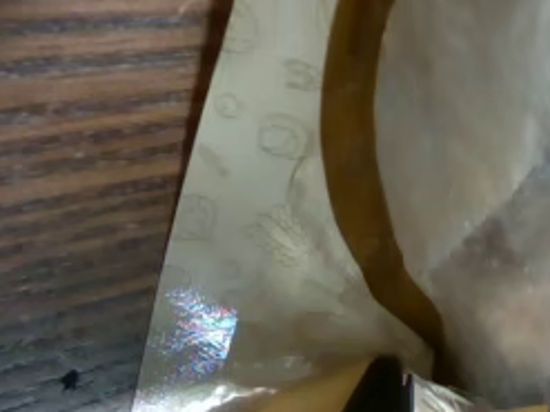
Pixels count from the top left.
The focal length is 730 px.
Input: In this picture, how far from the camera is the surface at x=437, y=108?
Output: ~3.3 in.
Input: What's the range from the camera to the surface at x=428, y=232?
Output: ~3.7 in.
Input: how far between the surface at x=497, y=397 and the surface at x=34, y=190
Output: ~2.6 in.
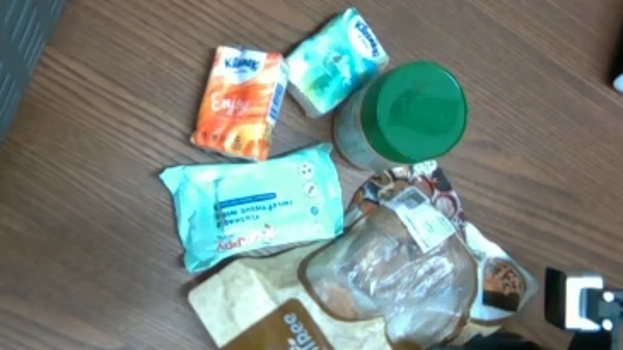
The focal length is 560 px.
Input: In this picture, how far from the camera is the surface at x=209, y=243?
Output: ~15.6 in.
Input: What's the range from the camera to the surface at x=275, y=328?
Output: ~15.6 in.
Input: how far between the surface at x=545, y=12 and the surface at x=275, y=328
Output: ~14.0 in.
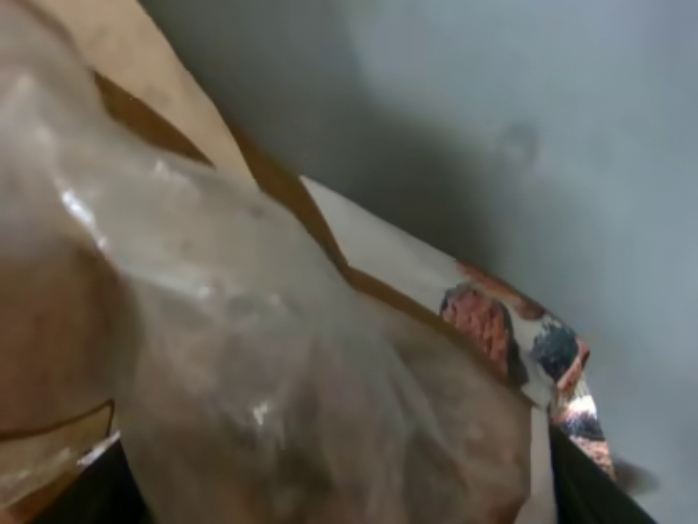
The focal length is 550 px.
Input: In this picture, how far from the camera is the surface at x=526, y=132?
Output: ~3.3 in.
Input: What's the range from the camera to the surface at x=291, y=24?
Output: ~3.1 in.
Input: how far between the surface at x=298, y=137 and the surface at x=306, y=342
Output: ~1.3 in.
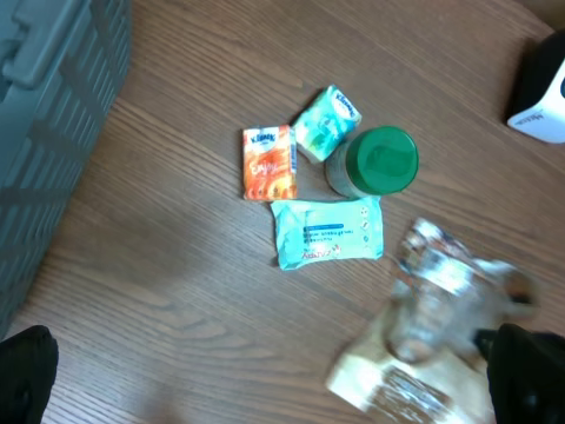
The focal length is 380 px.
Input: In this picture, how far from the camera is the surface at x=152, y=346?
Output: ~15.5 in.
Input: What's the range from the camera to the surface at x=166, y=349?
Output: ~15.6 in.
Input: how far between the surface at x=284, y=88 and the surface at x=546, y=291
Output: ~17.3 in.
